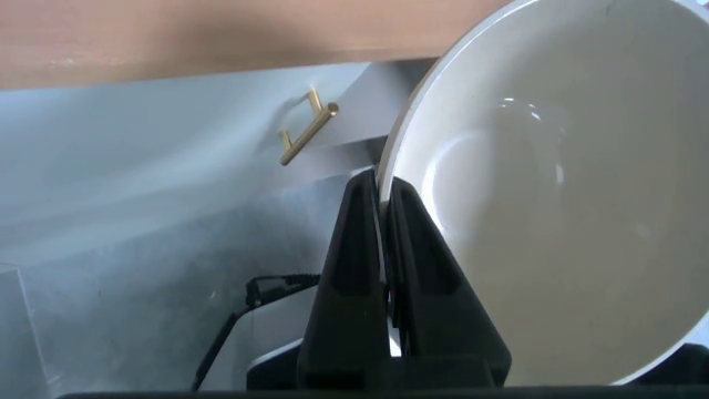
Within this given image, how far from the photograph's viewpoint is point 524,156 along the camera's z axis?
17.8 centimetres

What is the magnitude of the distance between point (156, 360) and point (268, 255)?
329 mm

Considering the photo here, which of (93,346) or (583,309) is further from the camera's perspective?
(93,346)

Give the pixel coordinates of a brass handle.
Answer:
(311,133)

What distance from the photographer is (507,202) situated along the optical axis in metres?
0.18

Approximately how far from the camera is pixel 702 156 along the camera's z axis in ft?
0.49

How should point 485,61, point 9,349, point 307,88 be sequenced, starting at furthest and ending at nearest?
1. point 9,349
2. point 307,88
3. point 485,61

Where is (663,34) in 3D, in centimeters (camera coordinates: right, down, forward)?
(11.6, -6.4, 13.3)

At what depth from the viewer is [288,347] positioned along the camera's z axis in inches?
25.09

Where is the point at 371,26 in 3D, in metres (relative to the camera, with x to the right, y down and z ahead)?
(0.010, -0.101, 0.201)

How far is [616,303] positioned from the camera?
169mm

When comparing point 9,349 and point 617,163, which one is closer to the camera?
point 617,163

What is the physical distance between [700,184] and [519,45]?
0.327 feet

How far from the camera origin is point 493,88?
0.524 feet

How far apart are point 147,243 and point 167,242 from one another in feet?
0.13

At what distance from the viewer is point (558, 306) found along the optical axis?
175 millimetres

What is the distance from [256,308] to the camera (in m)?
0.67

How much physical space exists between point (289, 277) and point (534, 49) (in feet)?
2.08
